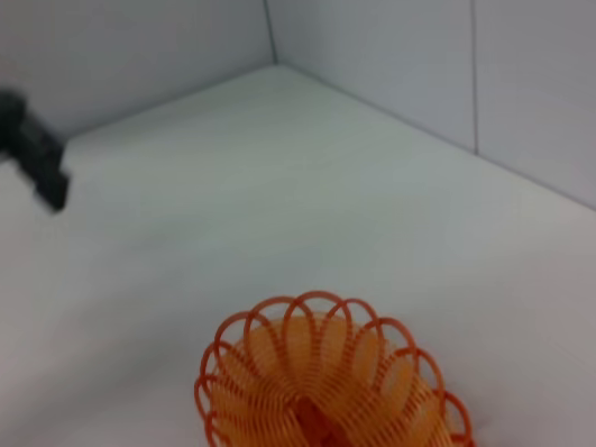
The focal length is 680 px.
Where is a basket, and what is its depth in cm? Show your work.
Position in the image: (313, 376)
Edge pixels: (201, 369), (438, 369)
Size in pixels = 438 - 201 = 237 px
Real size ≈ 15.3 cm
Depth = focal length · real size / size in pixels = 680 · 15.3 / 237 = 43.9 cm
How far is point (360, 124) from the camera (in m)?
0.731
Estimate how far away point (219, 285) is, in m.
0.540
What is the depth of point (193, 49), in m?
0.905
